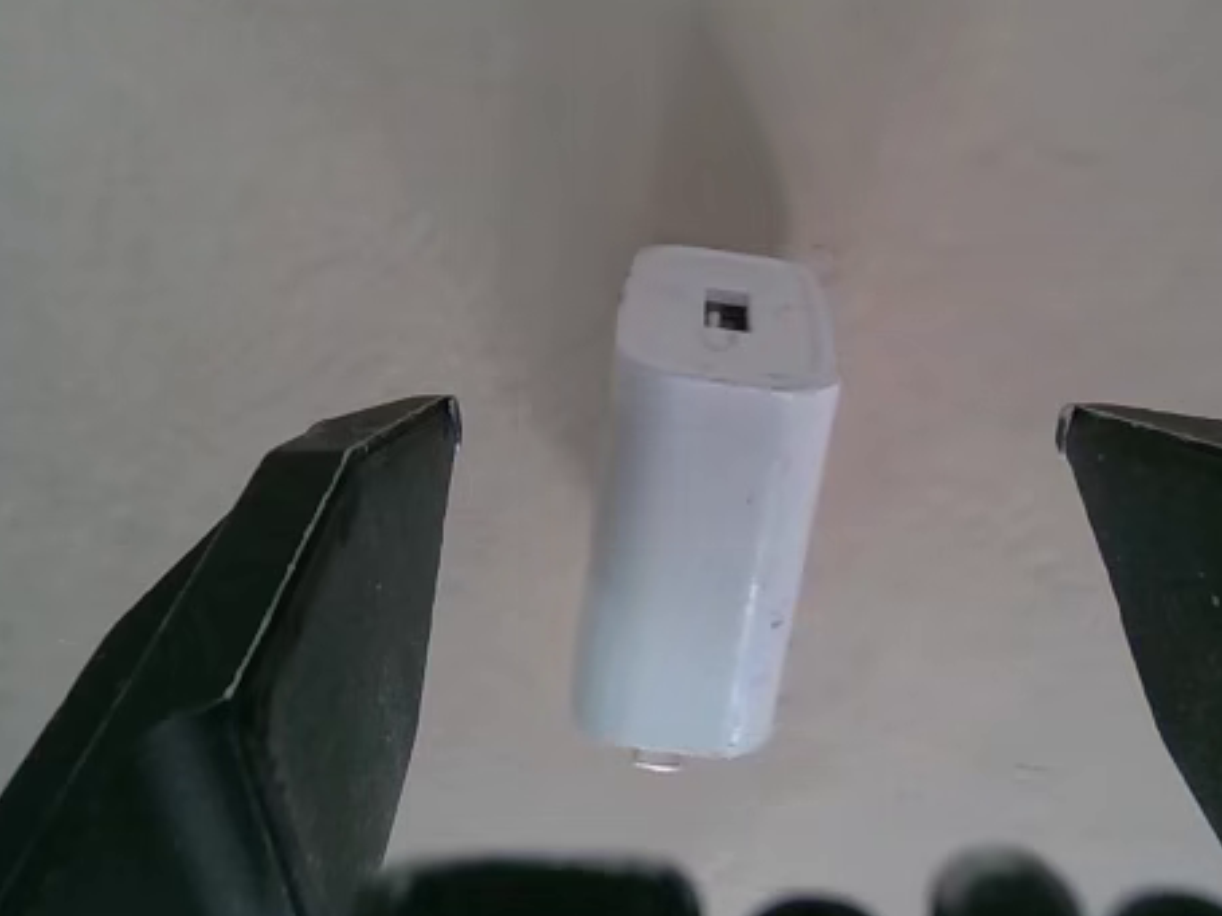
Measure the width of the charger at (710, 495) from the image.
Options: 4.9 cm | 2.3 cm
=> 2.3 cm
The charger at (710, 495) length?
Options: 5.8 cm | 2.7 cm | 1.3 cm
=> 5.8 cm
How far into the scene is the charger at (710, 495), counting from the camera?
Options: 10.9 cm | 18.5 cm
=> 10.9 cm
